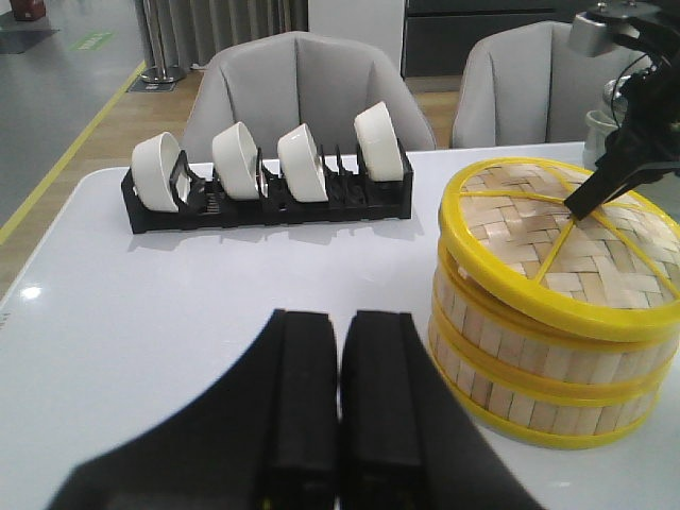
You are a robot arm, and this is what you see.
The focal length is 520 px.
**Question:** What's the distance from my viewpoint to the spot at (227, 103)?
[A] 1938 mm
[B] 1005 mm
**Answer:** B

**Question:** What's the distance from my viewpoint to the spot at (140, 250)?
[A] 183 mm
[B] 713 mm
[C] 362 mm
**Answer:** B

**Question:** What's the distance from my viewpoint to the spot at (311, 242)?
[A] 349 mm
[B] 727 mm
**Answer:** B

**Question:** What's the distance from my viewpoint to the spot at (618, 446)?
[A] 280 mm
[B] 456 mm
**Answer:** B

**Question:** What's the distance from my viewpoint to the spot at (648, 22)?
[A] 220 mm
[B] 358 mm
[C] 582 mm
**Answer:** B

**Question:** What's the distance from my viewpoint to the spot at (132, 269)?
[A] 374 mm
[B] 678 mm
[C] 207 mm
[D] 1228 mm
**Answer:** B

